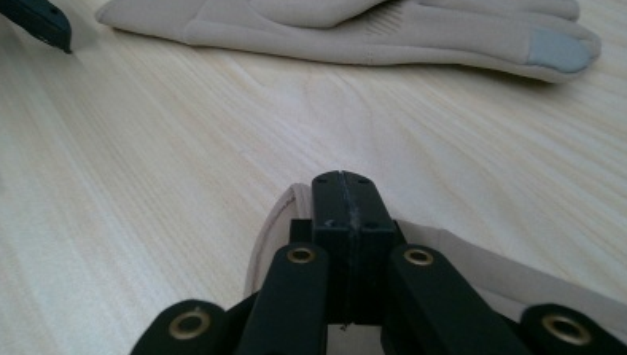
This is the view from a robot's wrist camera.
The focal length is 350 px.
<question>How far is the spot at (32, 96) from me, looking through this camera? I need it in inches. Leave out the unit.</question>
<answer>6.8</answer>
<question>Tell me the distance between the camera and the spot at (583, 124). I need it in inches. Leave out the unit.</question>
<answer>5.9</answer>
<question>Can you tell if the spot at (392, 195) is closer to the camera than the spot at (376, 104)? Answer yes or no.</question>
<answer>Yes.</answer>
<question>Camera-to-spot at (363, 110) range? I need it in inches. Leave out the unit.</question>
<answer>6.2</answer>
<question>Distance from the spot at (147, 39) to the spot at (156, 5)? I need it in inches. Leave out the unit.</question>
<answer>0.7</answer>
<question>Along the viewing direction, how far away is the spot at (156, 5)? I need it in inches. Leave out the unit.</question>
<answer>7.2</answer>
<question>How far back from the lens is the spot at (147, 39)? I need it in inches. Leave out the unit.</question>
<answer>7.4</answer>
